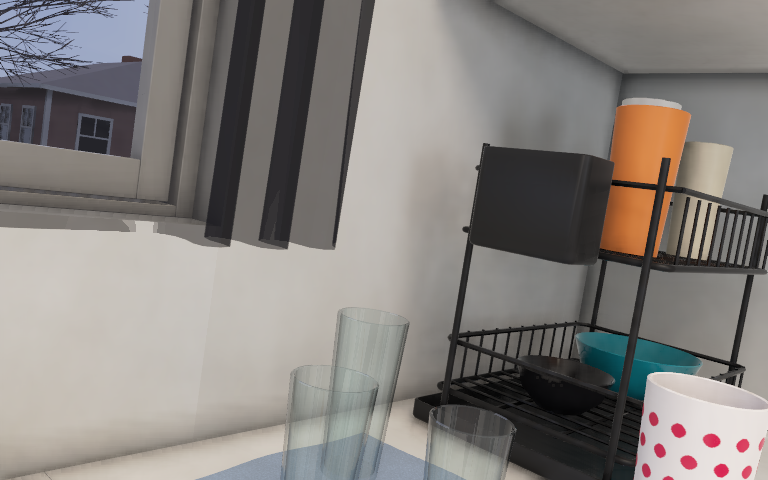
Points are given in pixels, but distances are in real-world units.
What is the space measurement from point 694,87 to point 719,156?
293 millimetres

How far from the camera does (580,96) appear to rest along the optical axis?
1137 millimetres

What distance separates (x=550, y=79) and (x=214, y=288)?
2.171 ft

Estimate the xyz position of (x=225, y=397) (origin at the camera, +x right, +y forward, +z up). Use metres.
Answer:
(-0.169, 0.703, -0.168)

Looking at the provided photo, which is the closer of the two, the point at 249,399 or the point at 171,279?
the point at 171,279

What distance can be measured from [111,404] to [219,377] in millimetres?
115

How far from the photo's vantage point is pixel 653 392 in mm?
514

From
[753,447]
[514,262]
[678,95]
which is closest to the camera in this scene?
[753,447]

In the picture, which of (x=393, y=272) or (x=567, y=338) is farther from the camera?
(x=567, y=338)

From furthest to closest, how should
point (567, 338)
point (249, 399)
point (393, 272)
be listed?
point (567, 338) > point (393, 272) > point (249, 399)

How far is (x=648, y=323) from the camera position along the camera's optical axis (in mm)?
1182

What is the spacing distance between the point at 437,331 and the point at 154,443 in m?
0.435

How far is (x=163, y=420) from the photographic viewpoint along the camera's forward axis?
25.74 inches

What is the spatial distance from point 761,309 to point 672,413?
68.7 cm

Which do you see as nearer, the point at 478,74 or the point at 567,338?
the point at 478,74

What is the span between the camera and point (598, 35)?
3.285 ft

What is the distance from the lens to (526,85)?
1014 millimetres

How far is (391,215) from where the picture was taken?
2.766 ft

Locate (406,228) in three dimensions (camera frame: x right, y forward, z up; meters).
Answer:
(0.030, 0.868, 0.015)

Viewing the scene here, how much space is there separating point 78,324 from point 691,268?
1.993 ft

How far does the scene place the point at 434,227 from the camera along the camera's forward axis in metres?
0.910

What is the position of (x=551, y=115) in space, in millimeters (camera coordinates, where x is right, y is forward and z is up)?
(274, 1080, 204)

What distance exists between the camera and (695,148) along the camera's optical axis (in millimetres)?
918
